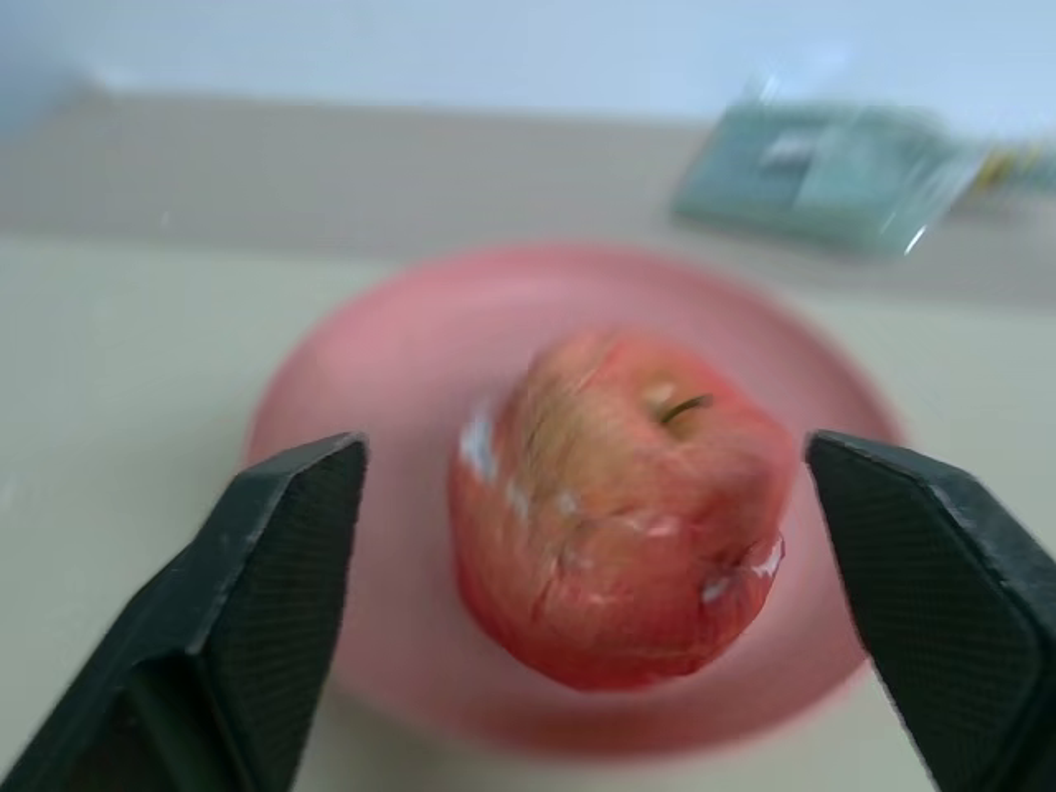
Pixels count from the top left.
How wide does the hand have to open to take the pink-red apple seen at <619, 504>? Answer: Something like 7.3 cm.
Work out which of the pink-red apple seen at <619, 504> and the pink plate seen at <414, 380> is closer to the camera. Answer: The pink-red apple is closer.
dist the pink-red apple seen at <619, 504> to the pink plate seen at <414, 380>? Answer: 13.1 cm
